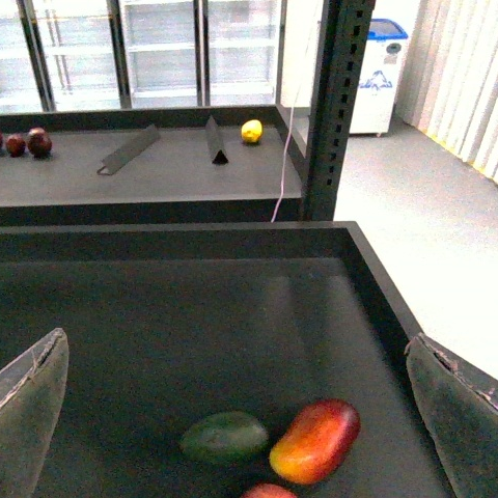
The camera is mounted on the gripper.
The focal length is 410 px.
If a tool sits on the left side of the oval red-orange fruit at x=317, y=441 in the camera's view and pushes it sideways, will the oval red-orange fruit at x=317, y=441 move away from the gripper?
yes

If the oval red-orange fruit at x=317, y=441 tows the green fruit at x=227, y=438 behind it, which way is the pair heading in the image, left or right?
right

